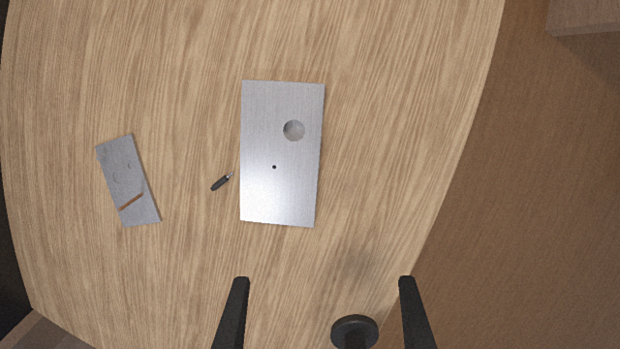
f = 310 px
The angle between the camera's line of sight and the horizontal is 72 deg.
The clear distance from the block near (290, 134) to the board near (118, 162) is 15 cm.
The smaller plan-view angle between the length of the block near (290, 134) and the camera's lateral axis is 86 deg.
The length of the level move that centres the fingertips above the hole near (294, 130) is 5 cm.
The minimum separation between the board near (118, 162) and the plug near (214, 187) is 11 cm.
